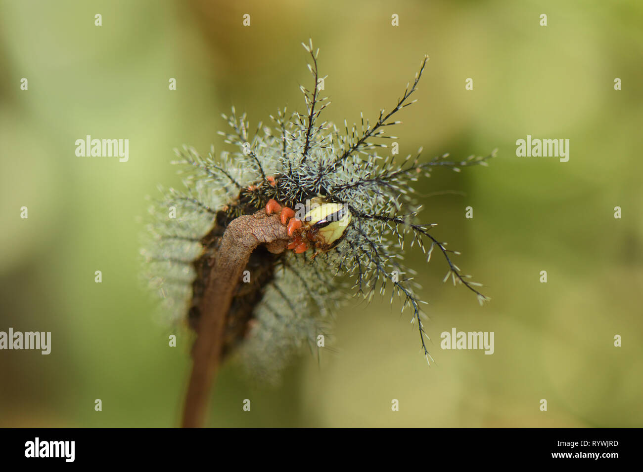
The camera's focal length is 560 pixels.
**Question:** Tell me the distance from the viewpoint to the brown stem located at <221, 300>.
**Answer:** It's 1.9 in away.

